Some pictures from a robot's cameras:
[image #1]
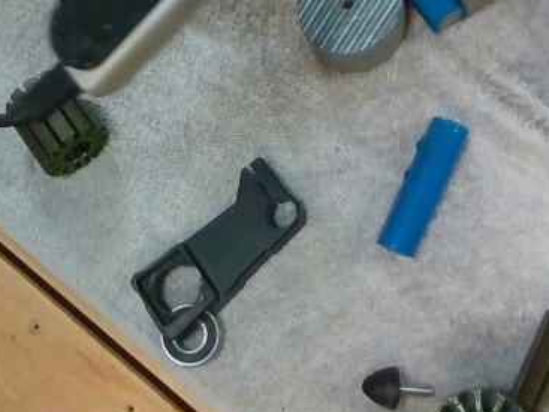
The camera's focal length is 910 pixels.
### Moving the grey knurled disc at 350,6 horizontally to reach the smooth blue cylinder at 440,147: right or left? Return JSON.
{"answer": "right"}

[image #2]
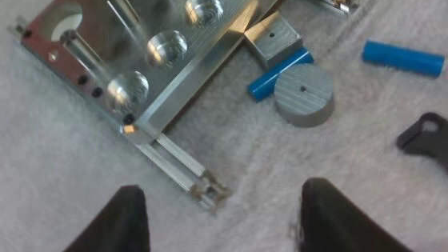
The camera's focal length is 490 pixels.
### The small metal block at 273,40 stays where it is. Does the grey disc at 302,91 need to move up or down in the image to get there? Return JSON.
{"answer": "up"}

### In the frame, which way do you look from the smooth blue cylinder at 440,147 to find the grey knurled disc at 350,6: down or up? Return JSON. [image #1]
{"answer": "up"}

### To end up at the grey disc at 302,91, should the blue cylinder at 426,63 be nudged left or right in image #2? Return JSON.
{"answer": "left"}

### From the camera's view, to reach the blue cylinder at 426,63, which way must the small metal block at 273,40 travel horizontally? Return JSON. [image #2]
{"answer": "right"}

